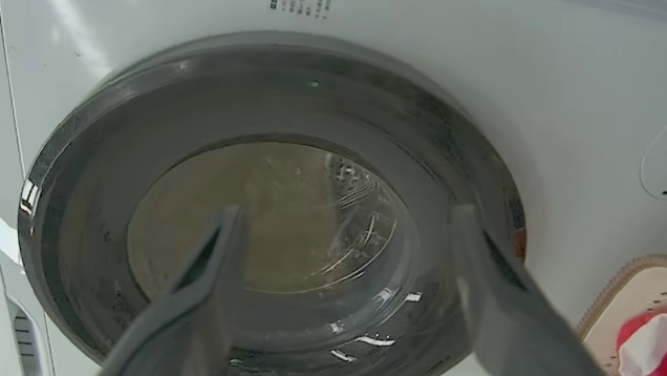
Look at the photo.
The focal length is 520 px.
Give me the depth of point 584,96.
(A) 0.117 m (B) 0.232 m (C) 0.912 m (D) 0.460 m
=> D
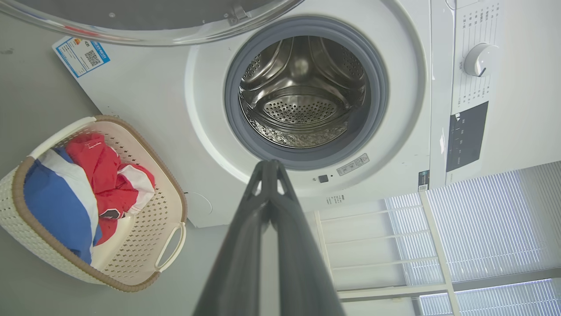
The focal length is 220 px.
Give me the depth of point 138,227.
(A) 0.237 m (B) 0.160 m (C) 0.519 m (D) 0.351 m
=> C
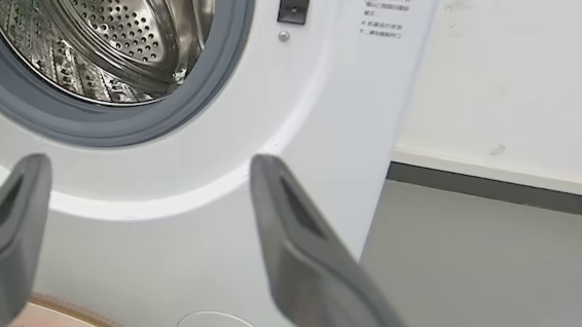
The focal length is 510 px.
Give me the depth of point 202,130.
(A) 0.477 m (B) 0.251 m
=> A
